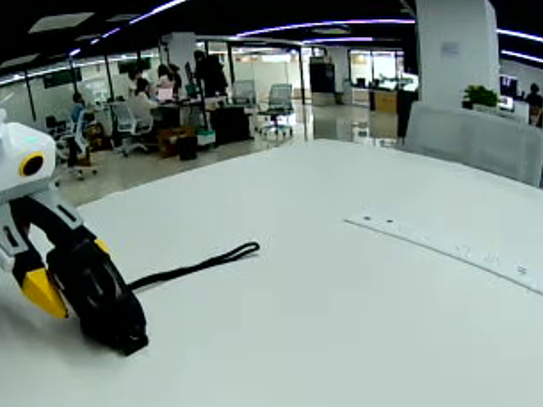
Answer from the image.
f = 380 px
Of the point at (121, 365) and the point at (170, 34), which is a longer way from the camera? The point at (170, 34).
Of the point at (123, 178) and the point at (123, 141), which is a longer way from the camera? The point at (123, 141).
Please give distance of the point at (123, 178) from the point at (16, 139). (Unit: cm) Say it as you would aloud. Three hundred eighty-two centimetres.
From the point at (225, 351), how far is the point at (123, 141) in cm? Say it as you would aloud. Five hundred twenty-four centimetres.
